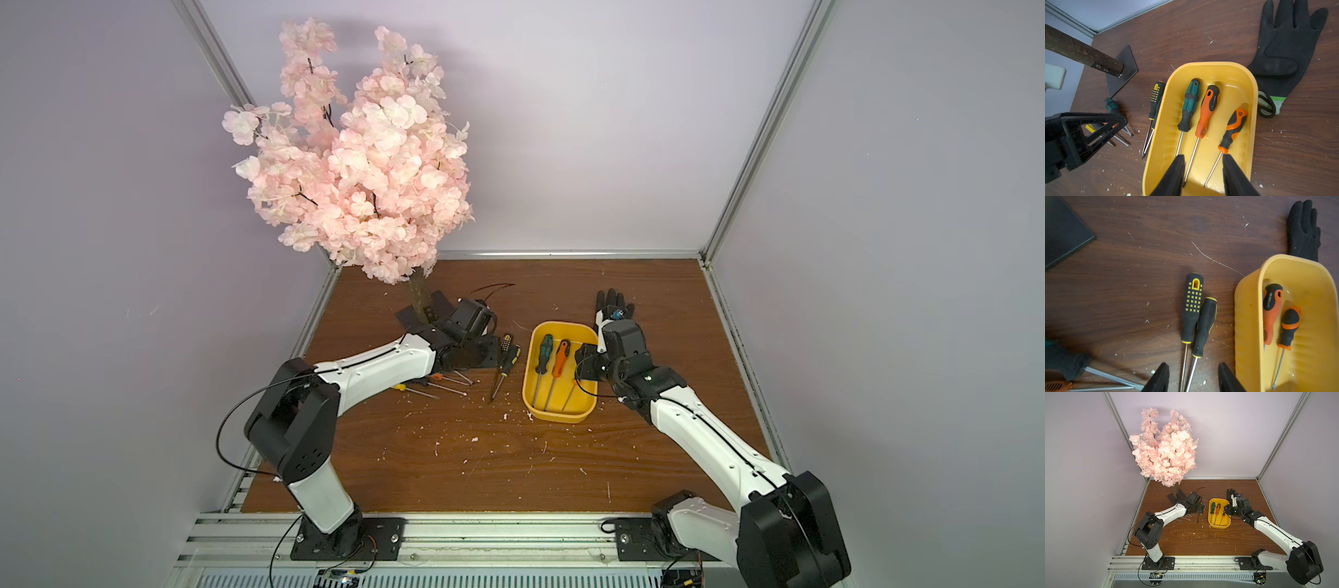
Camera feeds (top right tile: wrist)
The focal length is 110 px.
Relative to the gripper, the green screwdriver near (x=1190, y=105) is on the left.
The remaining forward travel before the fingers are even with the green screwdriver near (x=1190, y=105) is 0.14 meters.
